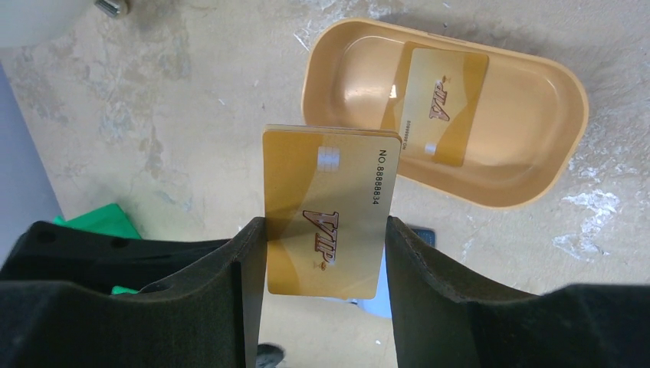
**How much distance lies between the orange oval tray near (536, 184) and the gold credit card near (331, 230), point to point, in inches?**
about 6.5 in

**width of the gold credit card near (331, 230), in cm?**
about 5.3 cm

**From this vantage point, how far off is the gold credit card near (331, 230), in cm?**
about 14.8 cm

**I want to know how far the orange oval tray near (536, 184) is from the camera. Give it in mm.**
about 230 mm

